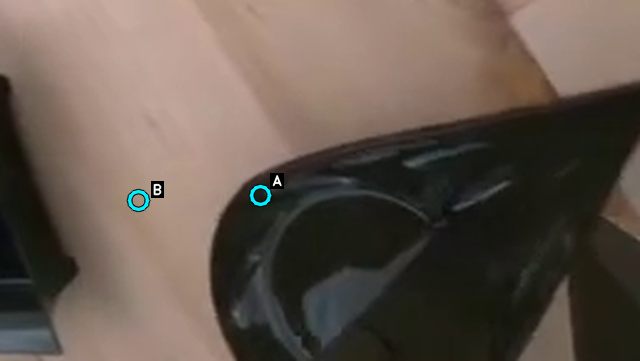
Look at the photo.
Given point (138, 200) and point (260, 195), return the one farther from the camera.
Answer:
point (138, 200)
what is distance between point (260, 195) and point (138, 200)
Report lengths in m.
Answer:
0.043 meters
